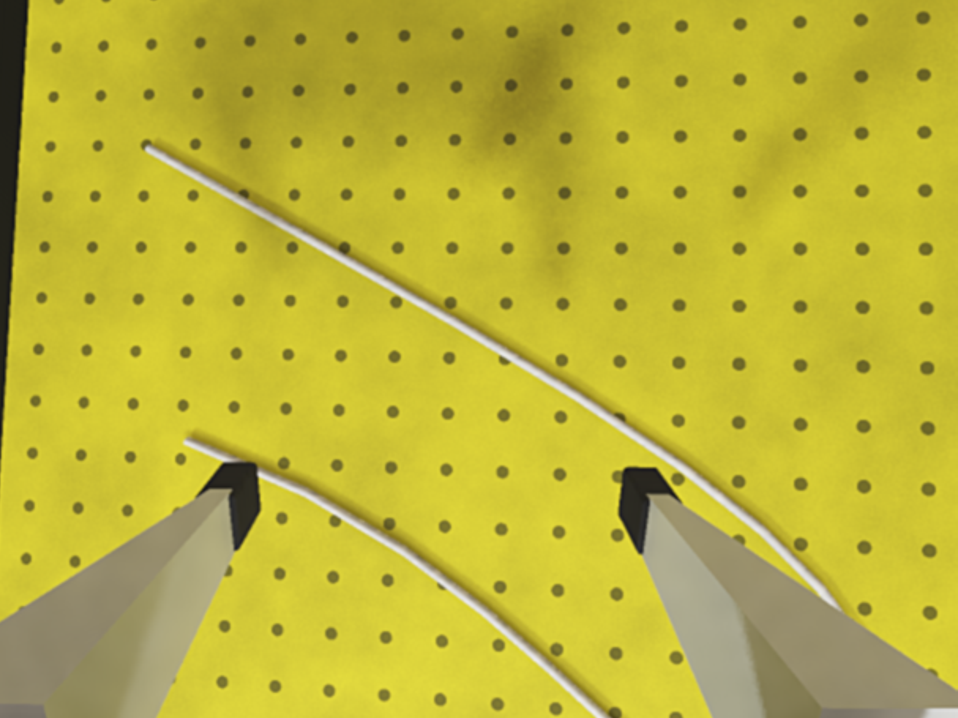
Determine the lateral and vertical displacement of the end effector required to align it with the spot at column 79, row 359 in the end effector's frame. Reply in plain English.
About 6.0 in left and 0.2 in up.
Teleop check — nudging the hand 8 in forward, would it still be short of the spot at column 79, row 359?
no
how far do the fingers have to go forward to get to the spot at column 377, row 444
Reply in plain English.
About 2.8 in.
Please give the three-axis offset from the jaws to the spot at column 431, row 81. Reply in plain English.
It's 0.2 in left, 4.5 in up and 4.7 in forward.
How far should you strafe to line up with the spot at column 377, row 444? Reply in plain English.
It comes to 1.0 in left.
